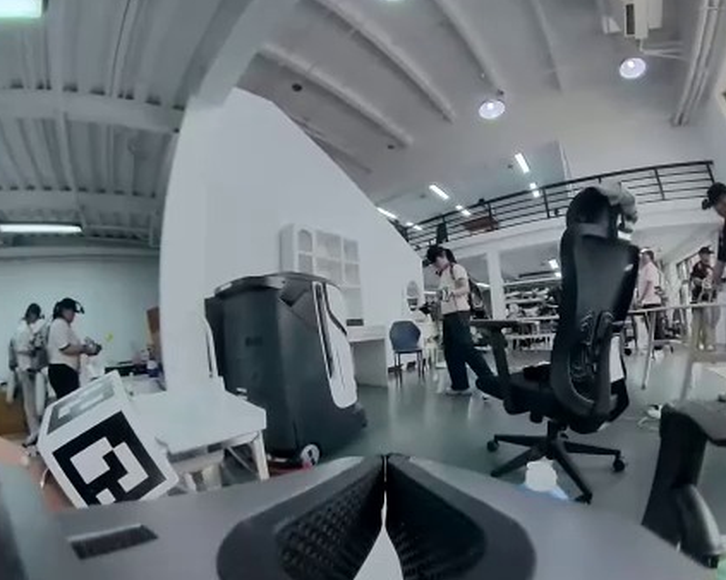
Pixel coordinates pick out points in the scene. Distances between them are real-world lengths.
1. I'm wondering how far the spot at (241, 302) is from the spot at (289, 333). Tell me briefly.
Approximately 0.32 m.
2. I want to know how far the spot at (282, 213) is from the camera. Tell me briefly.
Depth: 2.84 m.
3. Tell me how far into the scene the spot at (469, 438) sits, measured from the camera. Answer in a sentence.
I'd say 1.36 m.
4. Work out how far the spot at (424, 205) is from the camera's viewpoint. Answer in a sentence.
That's 7.66 m.
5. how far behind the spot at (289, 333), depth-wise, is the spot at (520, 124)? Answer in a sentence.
I'd say 3.77 m.
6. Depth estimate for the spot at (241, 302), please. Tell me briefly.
Roughly 1.33 m from the viewpoint.
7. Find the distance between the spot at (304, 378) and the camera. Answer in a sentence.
I'd say 1.31 m.
